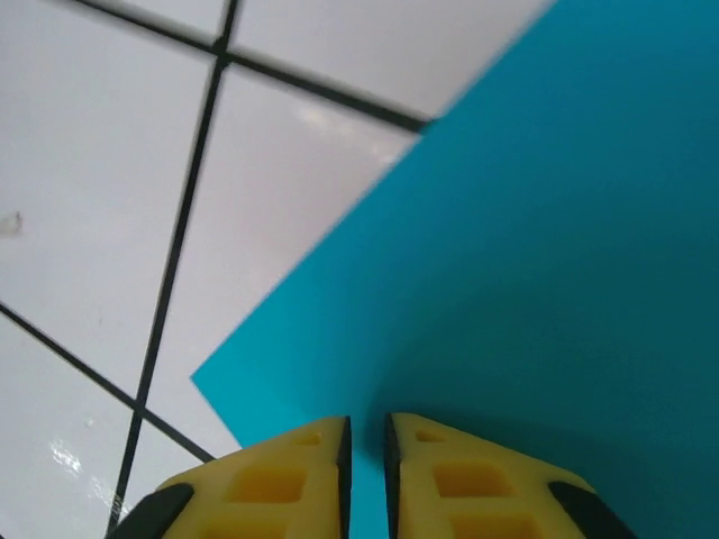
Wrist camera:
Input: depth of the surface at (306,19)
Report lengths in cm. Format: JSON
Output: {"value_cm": 8.8}
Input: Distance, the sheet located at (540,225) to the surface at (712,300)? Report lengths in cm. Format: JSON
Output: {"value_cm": 2.9}
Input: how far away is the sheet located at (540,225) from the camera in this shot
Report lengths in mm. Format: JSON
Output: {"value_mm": 78}
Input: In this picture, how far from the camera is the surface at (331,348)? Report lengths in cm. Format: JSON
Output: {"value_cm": 9.9}
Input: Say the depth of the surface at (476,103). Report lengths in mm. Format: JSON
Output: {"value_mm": 78}
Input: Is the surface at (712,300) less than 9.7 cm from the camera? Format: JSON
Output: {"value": true}
